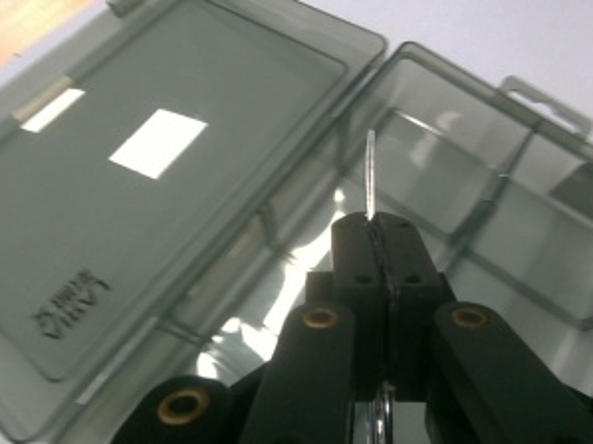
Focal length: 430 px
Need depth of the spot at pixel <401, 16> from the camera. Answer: 23.8cm
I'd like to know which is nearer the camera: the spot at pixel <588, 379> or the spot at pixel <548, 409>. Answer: The spot at pixel <548, 409>
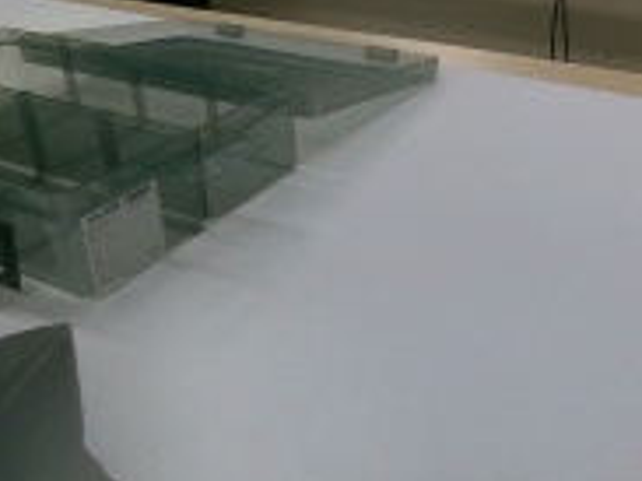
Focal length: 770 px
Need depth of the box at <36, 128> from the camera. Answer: 34.3cm
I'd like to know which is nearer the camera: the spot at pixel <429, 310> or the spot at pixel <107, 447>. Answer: The spot at pixel <107, 447>
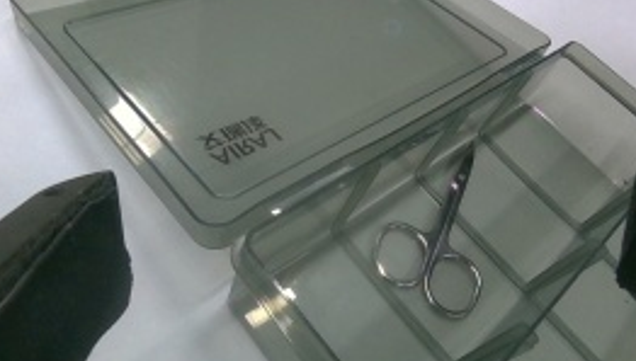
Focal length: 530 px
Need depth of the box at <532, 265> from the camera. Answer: 21.2cm
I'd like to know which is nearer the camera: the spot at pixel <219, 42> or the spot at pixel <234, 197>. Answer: The spot at pixel <234, 197>
